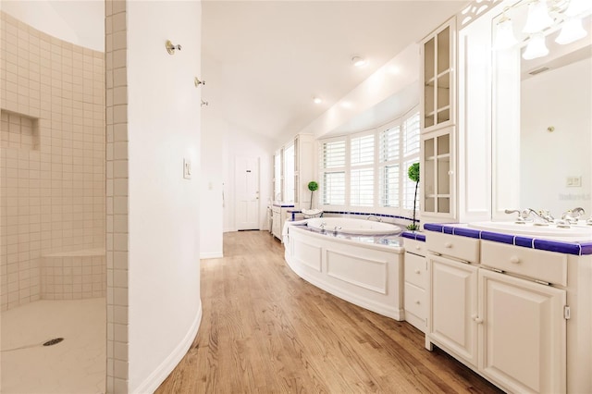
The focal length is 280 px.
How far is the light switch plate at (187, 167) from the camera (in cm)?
185.7
